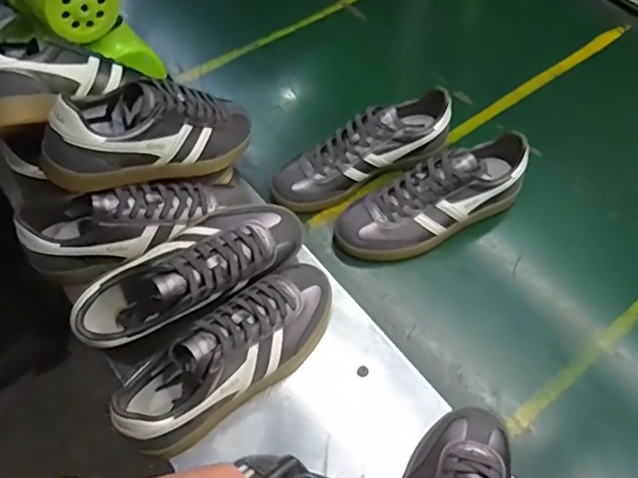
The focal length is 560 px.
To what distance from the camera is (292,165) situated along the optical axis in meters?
0.758

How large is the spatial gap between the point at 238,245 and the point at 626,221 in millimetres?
538

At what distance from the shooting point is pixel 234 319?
0.568 meters

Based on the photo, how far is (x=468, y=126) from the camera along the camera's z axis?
863 mm

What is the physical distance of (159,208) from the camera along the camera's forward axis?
0.643 metres

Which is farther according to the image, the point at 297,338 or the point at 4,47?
the point at 4,47

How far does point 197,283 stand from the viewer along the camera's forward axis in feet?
1.873

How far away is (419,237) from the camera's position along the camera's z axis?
2.382 feet

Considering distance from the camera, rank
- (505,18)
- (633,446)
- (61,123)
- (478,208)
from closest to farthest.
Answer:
(61,123)
(633,446)
(478,208)
(505,18)

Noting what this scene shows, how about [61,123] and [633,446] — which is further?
[633,446]

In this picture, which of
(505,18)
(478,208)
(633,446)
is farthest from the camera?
(505,18)

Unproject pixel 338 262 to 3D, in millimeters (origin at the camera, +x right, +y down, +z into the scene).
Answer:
(25, 30, 723)

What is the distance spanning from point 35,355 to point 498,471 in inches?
45.59

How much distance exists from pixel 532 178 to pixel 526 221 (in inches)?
3.07

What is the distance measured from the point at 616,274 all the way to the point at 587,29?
60.7cm

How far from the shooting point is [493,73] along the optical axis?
51.51 inches

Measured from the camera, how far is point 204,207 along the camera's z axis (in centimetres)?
67.0

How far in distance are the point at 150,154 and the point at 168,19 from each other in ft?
3.749

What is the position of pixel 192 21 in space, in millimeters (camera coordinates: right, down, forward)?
(-368, -633, 1631)

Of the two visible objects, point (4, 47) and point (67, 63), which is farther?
point (4, 47)

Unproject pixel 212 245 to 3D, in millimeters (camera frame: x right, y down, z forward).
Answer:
(-113, 7, 598)

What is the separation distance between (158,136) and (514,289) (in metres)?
0.467

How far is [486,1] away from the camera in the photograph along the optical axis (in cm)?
125.5
